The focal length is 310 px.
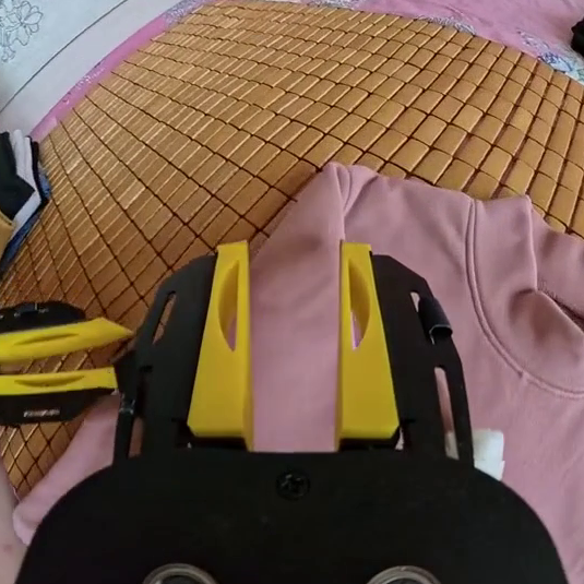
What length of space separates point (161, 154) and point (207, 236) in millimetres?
162

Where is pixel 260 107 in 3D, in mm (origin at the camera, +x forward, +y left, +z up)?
(326, 39, 222)

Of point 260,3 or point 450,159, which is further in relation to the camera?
point 260,3

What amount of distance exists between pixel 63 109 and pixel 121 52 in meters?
0.196

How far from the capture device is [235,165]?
0.996ft

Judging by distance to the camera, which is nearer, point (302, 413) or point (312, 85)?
point (302, 413)

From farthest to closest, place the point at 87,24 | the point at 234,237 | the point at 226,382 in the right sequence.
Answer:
the point at 87,24 → the point at 234,237 → the point at 226,382

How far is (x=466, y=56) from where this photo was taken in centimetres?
27.8

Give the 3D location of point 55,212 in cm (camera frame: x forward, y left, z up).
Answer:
(37.3, 36.1, 10.7)

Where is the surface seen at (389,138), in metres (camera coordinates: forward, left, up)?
(0.266, -0.096, 0.148)

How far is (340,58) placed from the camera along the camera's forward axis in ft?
1.070

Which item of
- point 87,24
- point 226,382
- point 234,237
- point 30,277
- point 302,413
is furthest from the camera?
point 87,24

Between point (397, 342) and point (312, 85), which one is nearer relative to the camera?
point (397, 342)

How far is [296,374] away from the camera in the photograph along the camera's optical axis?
0.681 feet

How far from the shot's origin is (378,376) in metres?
0.072

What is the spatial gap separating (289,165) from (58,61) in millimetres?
692

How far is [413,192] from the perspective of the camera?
22.2cm

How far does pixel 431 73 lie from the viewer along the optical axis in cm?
28.2

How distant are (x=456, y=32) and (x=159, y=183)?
46.7 centimetres

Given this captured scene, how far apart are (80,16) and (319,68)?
2.058 ft

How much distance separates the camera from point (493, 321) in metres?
0.186

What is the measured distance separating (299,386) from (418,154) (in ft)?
0.742

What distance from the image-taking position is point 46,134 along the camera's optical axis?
49.4 centimetres
